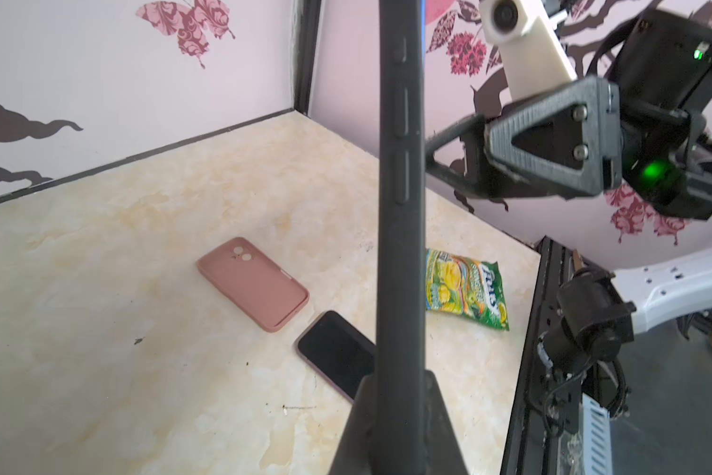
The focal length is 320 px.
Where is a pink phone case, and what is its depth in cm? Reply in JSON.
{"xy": [247, 277], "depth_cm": 44.5}
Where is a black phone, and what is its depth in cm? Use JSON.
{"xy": [332, 346], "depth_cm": 40.2}
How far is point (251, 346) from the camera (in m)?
0.380
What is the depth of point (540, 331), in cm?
51.7
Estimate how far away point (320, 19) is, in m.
0.792
